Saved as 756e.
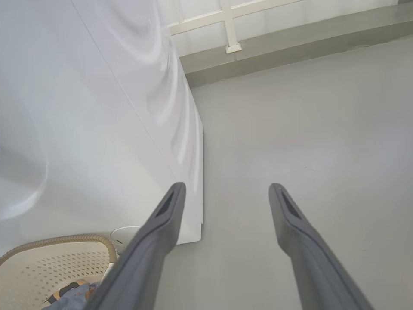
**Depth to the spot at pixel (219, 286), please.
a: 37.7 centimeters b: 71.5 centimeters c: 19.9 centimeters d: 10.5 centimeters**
a

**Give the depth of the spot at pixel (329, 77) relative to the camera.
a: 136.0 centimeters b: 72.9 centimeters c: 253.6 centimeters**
b

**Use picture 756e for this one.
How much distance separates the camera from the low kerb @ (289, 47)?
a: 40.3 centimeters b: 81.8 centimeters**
b

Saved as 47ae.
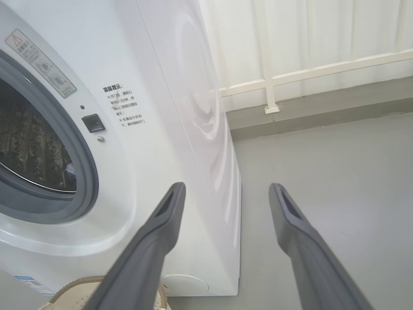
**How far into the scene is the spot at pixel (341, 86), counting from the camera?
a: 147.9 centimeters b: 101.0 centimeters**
b

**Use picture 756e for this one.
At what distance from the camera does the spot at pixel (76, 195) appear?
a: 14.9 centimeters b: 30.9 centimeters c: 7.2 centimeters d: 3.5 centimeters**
b

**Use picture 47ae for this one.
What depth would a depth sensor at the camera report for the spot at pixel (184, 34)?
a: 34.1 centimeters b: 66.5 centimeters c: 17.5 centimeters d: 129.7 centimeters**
a

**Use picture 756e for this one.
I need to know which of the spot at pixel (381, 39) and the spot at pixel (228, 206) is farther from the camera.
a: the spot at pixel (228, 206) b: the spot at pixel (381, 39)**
b

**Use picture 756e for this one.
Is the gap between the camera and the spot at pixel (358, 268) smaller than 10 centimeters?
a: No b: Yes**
a

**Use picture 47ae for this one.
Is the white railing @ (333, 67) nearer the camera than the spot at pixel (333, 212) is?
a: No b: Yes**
a

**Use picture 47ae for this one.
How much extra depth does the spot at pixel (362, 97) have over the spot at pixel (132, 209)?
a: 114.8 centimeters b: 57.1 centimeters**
b

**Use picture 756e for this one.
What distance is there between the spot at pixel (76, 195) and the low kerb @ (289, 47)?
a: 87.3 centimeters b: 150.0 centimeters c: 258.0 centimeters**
a

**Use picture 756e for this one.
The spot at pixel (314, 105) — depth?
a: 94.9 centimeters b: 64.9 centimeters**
b

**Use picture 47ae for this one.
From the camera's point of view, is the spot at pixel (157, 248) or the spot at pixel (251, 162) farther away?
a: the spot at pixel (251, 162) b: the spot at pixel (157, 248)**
a

